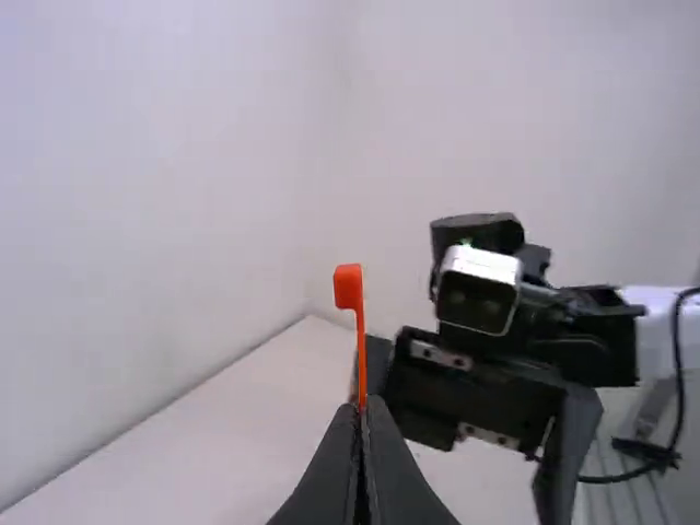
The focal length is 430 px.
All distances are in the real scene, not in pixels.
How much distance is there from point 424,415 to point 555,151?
0.748 m

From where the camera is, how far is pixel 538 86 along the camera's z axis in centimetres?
83.3

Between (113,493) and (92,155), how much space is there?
416mm

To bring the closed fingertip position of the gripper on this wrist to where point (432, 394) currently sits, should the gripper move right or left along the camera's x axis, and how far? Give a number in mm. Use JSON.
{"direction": "right", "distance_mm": 45}

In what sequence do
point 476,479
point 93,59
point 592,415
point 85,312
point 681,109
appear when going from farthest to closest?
point 681,109 → point 476,479 → point 85,312 → point 93,59 → point 592,415

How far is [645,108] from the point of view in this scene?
0.772 m

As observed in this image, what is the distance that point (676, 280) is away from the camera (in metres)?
0.805

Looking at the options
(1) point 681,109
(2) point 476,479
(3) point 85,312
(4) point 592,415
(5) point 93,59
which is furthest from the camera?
(1) point 681,109

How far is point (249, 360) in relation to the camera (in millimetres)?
879

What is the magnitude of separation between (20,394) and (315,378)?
49.4cm

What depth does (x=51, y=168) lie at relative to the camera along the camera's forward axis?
0.448m

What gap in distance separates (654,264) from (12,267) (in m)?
1.001

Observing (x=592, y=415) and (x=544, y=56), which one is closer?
(x=592, y=415)

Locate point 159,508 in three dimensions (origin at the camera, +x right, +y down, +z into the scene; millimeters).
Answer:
(-250, 302, 528)

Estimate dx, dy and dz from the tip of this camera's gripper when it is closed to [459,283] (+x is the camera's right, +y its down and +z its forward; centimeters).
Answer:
(5.2, -2.5, 13.0)

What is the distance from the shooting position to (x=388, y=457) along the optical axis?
66 millimetres

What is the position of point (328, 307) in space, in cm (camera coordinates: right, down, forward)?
(-8.1, 10.8, 112.3)

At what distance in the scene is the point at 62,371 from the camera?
52.2cm

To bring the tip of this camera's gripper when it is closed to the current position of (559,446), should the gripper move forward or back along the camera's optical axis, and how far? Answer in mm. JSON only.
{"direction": "forward", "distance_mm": 119}

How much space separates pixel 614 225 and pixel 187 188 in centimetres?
77.9

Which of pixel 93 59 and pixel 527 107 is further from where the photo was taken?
pixel 527 107

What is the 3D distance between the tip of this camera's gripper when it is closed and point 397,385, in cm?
18.3

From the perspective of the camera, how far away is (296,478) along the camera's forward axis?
0.617m

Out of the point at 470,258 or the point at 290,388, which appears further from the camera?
the point at 290,388

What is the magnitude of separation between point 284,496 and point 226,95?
1.936 ft

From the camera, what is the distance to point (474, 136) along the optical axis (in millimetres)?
899

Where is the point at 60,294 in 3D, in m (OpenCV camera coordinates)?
(-0.347, 0.033, 0.492)
